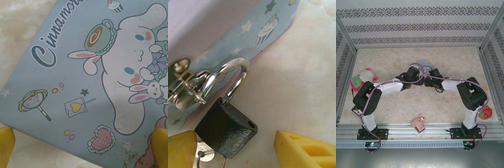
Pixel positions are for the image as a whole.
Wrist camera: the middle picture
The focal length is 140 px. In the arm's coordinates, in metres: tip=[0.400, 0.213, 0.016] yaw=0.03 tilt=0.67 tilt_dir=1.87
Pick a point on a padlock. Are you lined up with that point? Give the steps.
Padlock: pixel (226, 131)
Spot straight below the gripper: (236, 137)
Error right in the image ≈ -0.004 m
Error up in the image ≈ 0.005 m
Image right, in the arm's axes = (cos(yaw), sin(yaw)) = (cos(0.03), sin(0.03)) = (1.000, 0.030)
Image up, in the arm's axes = (-sin(yaw), cos(yaw)) = (-0.030, 1.000)
Move = error right × image right + error up × image up = -0.004 × (1.000, 0.030) + 0.005 × (-0.030, 1.000) = (-0.004, 0.005) m
Goal = tip + move = (0.400, 0.213) + (-0.004, 0.005) = (0.396, 0.218) m
Length of the move = √((-0.004)² + 0.005²) = 0.006 m
Lined up (within 0.02 m)? 0.006 < 0.02, so yes
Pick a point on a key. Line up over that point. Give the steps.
Key: pixel (205, 156)
Spot straight below the gripper: (236, 137)
Error right in the image ≈ -0.024 m
Error up in the image ≈ -0.015 m
Image right, in the arm's axes = (cos(yaw), sin(yaw)) = (cos(0.03), sin(0.03)) = (1.000, 0.030)
Image up, in the arm's axes = (-sin(yaw), cos(yaw)) = (-0.030, 1.000)
Move = error right × image right + error up × image up = -0.024 × (1.000, 0.030) + (-0.015) × (-0.030, 1.000) = (-0.024, -0.016) m
Goal = tip + move = (0.400, 0.213) + (-0.024, -0.016) = (0.376, 0.197) m
Length of the move = √((-0.024)² + (-0.016)²) = 0.029 m
Already lined up (within 0.02 m)? 0.029 ≥ 0.02, so no
